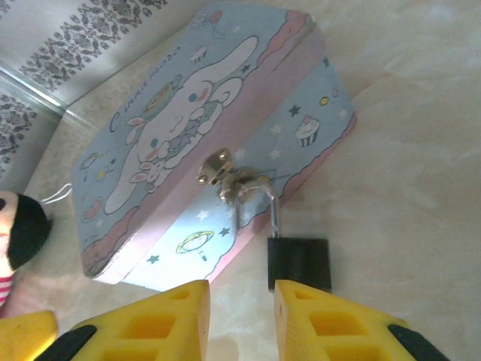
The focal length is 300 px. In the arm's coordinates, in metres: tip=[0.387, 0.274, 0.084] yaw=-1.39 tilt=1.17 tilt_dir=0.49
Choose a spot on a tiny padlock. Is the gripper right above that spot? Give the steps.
Tiny padlock: at (298, 263)
Spot straight below the gripper: (331, 327)
Offset right in the picture ~ -0.004 m
Offset up in the picture ~ 0.027 m
Picture right, in the arm's axes = (cos(yaw), sin(yaw)) = (cos(-1.39), sin(-1.39)) = (0.180, -0.984)
Picture up, in the arm's axes = (-sin(yaw), cos(yaw)) = (0.984, 0.180)
Move = offset right * picture right + offset up * picture up = -0.004 * (0.180, -0.984) + 0.027 * (0.984, 0.180) = (0.026, 0.009) m
Target = tip + move = (0.387, 0.274) + (0.026, 0.009) = (0.413, 0.283) m
Distance to move = sqrt(0.026**2 + 0.009**2) = 0.028 m
Lined up (within 0.02 m)? 0.028 >= 0.02, so no
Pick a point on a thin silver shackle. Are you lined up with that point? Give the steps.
Thin silver shackle: at (274, 214)
Spot straight below the gripper: (331, 327)
Offset right in the picture ~ -0.013 m
Offset up in the picture ~ 0.056 m
Picture right, in the arm's axes = (cos(yaw), sin(yaw)) = (cos(-1.39), sin(-1.39)) = (0.180, -0.984)
Picture up, in the arm's axes = (-sin(yaw), cos(yaw)) = (0.984, 0.180)
Move = offset right * picture right + offset up * picture up = -0.013 * (0.180, -0.984) + 0.056 * (0.984, 0.180) = (0.053, 0.023) m
Target = tip + move = (0.387, 0.274) + (0.053, 0.023) = (0.440, 0.297) m
Distance to move = sqrt(0.053**2 + 0.023**2) = 0.058 m
Lined up (within 0.02 m)? 0.058 >= 0.02, so no
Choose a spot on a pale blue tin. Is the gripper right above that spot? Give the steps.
Pale blue tin: at (180, 127)
Spot straight below the gripper: (331, 327)
Offset right in the picture ~ -0.036 m
Offset up in the picture ~ 0.093 m
Picture right, in the arm's axes = (cos(yaw), sin(yaw)) = (cos(-1.39), sin(-1.39)) = (0.180, -0.984)
Picture up, in the arm's axes = (-sin(yaw), cos(yaw)) = (0.984, 0.180)
Move = offset right * picture right + offset up * picture up = -0.036 * (0.180, -0.984) + 0.093 * (0.984, 0.180) = (0.085, 0.052) m
Target = tip + move = (0.387, 0.274) + (0.085, 0.052) = (0.472, 0.326) m
Distance to move = sqrt(0.085**2 + 0.052**2) = 0.100 m
Lined up (within 0.02 m)? 0.100 >= 0.02, so no
